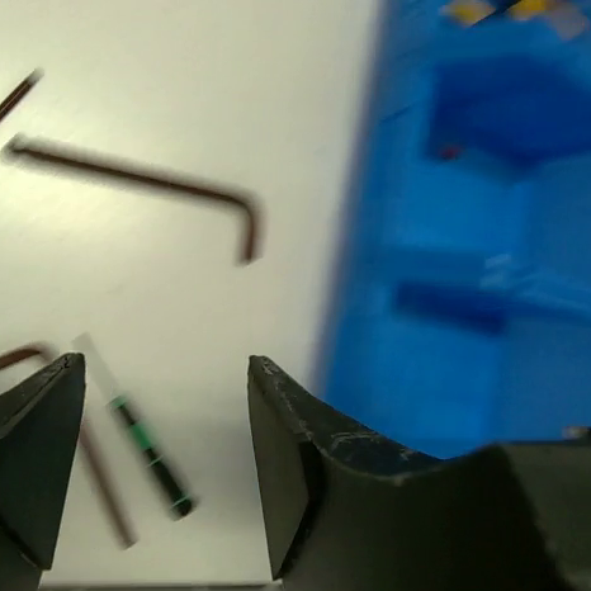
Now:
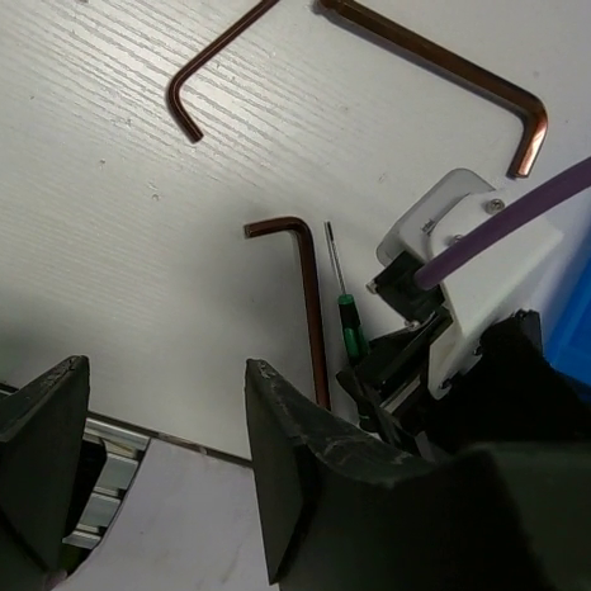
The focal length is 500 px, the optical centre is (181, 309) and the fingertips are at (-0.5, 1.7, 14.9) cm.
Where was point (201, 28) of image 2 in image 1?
out of view
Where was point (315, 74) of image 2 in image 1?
[22, 214]
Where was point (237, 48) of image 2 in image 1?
out of view
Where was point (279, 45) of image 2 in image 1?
out of view
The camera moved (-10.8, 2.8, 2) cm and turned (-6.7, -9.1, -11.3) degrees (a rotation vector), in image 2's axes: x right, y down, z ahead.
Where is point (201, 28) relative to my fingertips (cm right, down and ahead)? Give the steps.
Same point in image 1: out of view, so can't triangulate
Estimated depth ~ 26.2 cm
Right of the camera ~ 1.0 cm
Down from the camera ~ -14.9 cm
Offset = (right, down, depth) - fingertips = (1.0, -14.9, 26.2) - (-0.5, 1.7, 14.9) = (1.5, -16.6, 11.3) cm
Would closing now pinch that exact spot? no
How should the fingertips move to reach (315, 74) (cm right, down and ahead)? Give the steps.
Same point in image 1: (22, 214)
Lens distortion: small
Without the rotation = (22, 214) rotated by (6.7, 9.1, 11.3) degrees = (129, 134)
Parallax in x = 129 - 315 = -186 px
Pixels from centre = 129 - 181 = -52 px
Depth = (focal length * move right - pixels from centre * move ahead) / parallax = (500 * (-10.8) - (-52) * 2) / (-186) = (-5400 - (-104)) / (-186) = -5296 / (-186) = 28.5 cm
Right of the camera = (x - centre x) * depth / focal length = (315 - 181) * 28.5 / 500 = 7.6 cm
Down from the camera = (y - centre y) * depth / focal length = (74 - 309) * 28.5 / 500 = -13.4 cm
Offset = (right, down, depth) - fingertips = (7.6, -13.4, 28.5) - (-0.5, 1.7, 14.9) = (8.1, -15.1, 13.6) cm
Would closing now pinch that exact spot? no
